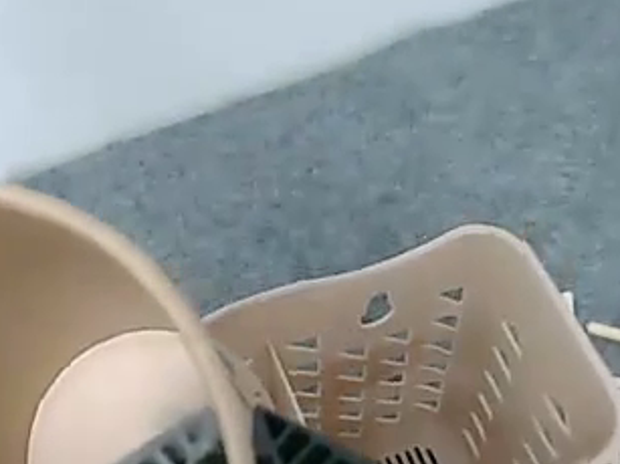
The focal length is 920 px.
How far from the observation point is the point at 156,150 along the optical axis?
0.414 m

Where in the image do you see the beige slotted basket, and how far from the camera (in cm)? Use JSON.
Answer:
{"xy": [431, 372], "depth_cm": 30.7}

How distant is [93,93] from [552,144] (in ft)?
0.698

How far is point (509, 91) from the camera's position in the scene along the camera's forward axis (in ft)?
1.295

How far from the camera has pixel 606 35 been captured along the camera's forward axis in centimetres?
41.0

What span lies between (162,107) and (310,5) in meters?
0.088

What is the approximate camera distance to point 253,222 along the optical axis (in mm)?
401

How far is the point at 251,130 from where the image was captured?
1.378ft

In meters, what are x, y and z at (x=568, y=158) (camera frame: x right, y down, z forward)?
(0.107, -0.030, 0.382)

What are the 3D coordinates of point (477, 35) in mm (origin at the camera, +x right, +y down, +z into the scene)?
(74, -86, 407)

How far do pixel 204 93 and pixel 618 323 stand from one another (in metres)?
0.228

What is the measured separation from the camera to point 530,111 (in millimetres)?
391

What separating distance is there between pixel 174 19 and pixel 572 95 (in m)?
0.183

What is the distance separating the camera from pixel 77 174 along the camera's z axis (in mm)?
408

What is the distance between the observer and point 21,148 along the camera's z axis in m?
0.444
